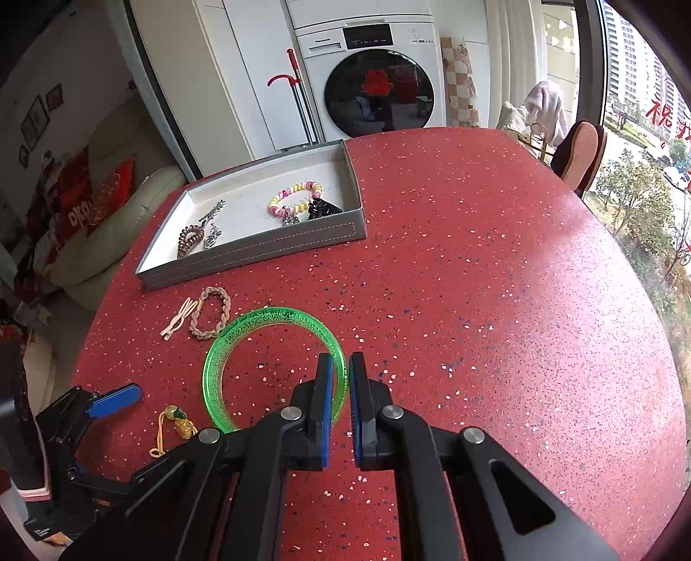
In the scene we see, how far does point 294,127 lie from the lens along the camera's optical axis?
1.08 meters

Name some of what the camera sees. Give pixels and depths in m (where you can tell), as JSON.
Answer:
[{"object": "washing machine", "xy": [372, 86], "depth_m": 0.883}, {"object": "clear green bangle", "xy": [259, 317]}]

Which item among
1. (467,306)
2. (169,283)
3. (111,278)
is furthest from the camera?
(111,278)

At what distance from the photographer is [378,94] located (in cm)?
91.3

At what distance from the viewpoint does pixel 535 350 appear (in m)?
0.15

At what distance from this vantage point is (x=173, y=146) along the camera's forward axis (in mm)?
844

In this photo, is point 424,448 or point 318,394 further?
point 318,394

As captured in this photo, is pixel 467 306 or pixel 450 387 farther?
pixel 467 306

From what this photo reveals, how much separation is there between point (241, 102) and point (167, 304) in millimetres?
973

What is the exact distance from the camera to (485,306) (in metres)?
0.18

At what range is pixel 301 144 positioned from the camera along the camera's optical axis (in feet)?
3.83

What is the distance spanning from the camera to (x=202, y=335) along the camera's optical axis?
218mm

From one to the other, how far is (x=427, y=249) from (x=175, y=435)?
10.97 inches

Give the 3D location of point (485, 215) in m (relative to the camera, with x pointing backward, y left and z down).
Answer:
(-0.246, -0.158, -0.085)

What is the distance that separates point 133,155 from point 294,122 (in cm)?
92.7

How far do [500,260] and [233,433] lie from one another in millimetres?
238

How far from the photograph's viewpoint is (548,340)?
0.15 meters

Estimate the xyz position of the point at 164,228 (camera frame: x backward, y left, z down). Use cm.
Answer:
(-33.1, 26.2, -10.0)
